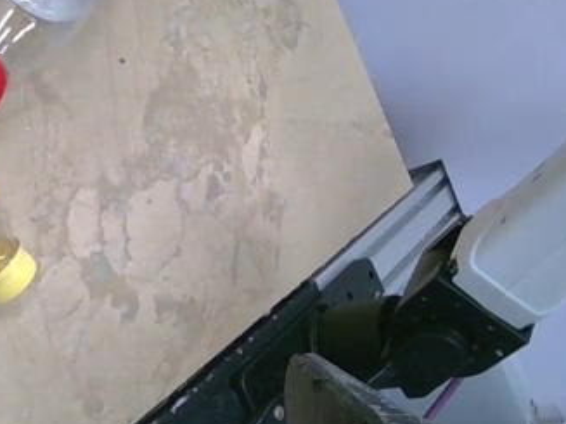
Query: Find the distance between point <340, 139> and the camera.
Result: 26.4 in.
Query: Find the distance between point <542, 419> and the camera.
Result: 32.2 in.
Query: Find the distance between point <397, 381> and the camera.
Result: 19.4 in.
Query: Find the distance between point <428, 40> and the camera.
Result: 30.2 in.
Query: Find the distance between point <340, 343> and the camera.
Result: 20.5 in.
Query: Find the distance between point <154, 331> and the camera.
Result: 17.5 in.
